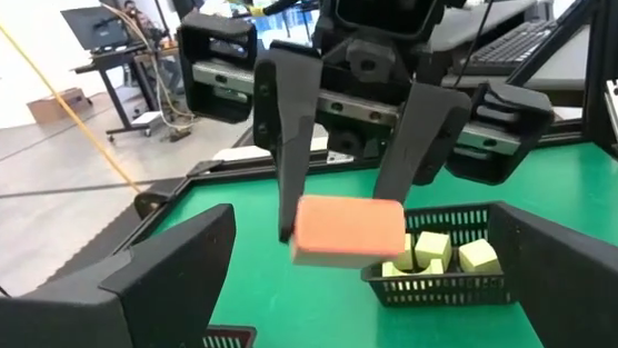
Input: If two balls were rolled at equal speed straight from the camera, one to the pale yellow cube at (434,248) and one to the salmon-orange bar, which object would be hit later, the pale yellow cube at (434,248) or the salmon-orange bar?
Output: The pale yellow cube
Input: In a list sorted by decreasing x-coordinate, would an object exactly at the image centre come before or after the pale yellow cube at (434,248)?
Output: After
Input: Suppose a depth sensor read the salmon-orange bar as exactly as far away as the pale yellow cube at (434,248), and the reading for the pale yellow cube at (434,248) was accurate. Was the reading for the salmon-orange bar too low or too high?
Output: Too high
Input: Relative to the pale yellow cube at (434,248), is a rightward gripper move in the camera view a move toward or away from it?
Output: Toward
